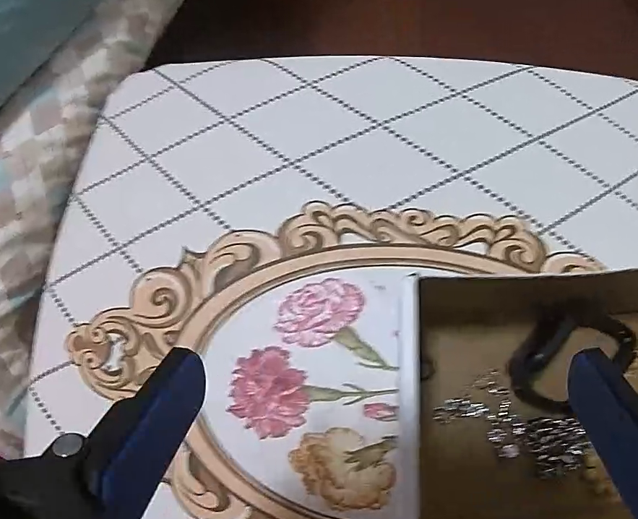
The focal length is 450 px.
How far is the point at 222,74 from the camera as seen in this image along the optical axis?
31.0cm

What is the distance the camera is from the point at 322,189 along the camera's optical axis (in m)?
0.265

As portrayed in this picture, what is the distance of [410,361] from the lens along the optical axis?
156 millimetres

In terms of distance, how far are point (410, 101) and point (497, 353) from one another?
17.3cm

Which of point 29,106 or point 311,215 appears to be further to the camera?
point 29,106

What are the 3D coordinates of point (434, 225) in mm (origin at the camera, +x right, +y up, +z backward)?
(66, 19, -248)

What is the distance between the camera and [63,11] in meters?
0.299

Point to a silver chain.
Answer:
(525,429)

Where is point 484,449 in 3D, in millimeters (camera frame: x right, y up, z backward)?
(80, -98, -200)

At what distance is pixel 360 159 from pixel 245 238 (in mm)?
86

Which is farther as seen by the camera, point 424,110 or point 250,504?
point 424,110

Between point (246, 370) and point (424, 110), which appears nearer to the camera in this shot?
point (246, 370)

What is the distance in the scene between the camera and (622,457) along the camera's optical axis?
2.77 inches

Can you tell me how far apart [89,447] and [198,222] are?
20.3 cm

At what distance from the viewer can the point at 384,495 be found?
0.657 ft

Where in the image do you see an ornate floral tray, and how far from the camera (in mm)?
(265, 382), 228 mm

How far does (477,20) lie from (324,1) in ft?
1.252

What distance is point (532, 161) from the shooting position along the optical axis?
25.5 cm

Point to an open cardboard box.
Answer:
[407, 425]

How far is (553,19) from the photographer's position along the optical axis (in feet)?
2.899
